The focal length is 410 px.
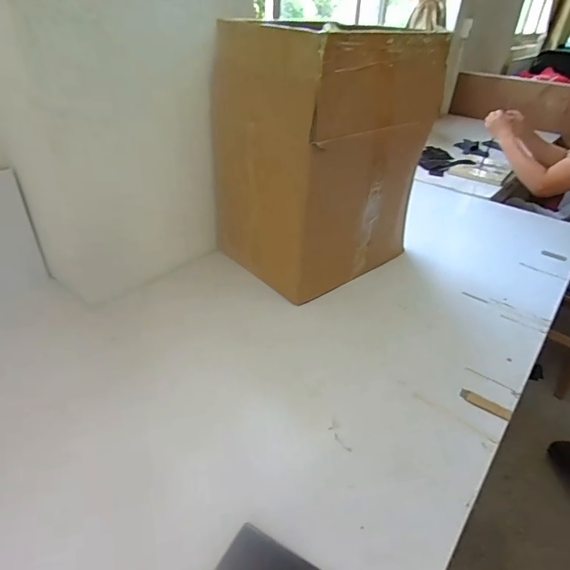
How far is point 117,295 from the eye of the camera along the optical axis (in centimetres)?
82.9

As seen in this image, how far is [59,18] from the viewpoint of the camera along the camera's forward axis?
58.4cm

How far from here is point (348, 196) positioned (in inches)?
30.25

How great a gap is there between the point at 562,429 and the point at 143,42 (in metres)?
1.852

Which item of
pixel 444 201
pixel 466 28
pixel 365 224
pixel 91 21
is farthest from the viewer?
pixel 466 28

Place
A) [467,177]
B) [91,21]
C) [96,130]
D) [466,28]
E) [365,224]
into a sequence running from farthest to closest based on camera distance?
[466,28] → [467,177] → [365,224] → [96,130] → [91,21]

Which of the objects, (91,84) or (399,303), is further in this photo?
(399,303)

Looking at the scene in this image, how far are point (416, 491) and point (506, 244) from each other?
0.822m

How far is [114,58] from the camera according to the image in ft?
2.209

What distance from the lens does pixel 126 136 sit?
0.753 metres

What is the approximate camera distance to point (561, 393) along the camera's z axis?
1.578m

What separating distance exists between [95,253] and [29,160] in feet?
0.668

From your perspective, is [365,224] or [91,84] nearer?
[91,84]

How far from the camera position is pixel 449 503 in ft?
1.716

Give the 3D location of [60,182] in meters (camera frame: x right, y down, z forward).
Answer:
(-0.387, -0.176, 0.704)

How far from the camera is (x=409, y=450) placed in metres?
0.575

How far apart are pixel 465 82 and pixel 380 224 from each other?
194.4 centimetres

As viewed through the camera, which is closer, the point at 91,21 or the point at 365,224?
the point at 91,21

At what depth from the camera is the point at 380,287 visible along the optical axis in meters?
0.871

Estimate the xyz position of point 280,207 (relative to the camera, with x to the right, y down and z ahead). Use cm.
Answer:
(-0.7, -14.0, 74.1)

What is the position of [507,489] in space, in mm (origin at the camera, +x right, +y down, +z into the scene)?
(722, 664, 1328)

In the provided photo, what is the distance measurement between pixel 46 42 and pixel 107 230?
31.7 centimetres

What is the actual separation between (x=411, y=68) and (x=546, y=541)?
1.329 meters
